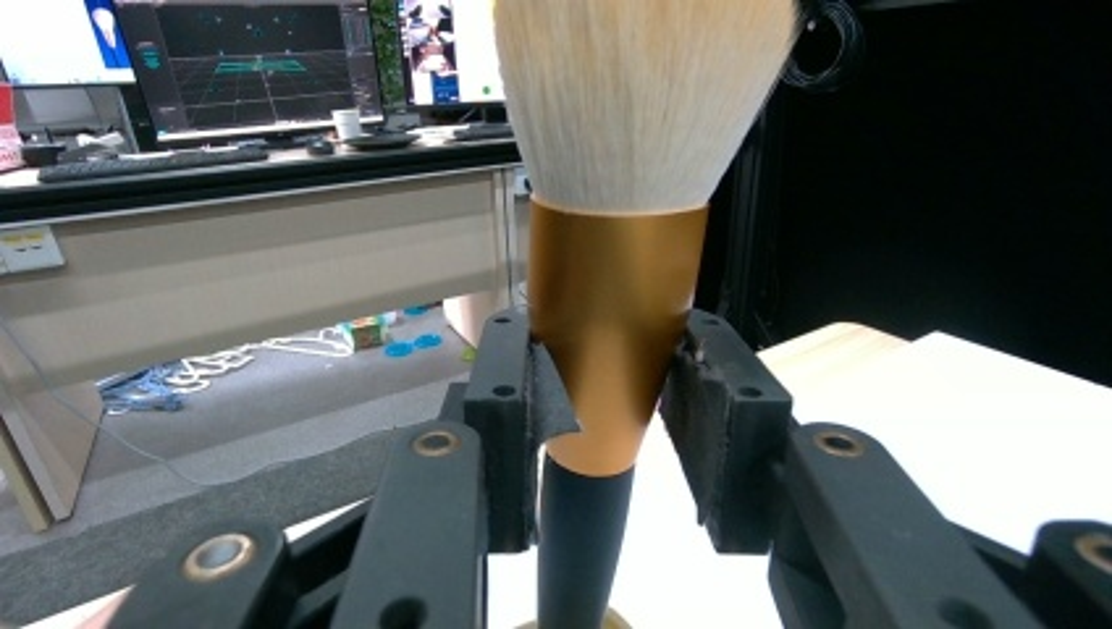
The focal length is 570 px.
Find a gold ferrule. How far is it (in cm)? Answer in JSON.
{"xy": [612, 260], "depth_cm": 8.6}
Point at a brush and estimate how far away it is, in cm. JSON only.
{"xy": [638, 77], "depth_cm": 7.4}
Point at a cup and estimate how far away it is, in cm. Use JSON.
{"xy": [344, 116], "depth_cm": 151.3}
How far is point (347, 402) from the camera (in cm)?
173.4
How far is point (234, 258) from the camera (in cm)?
128.5
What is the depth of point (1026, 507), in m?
0.35
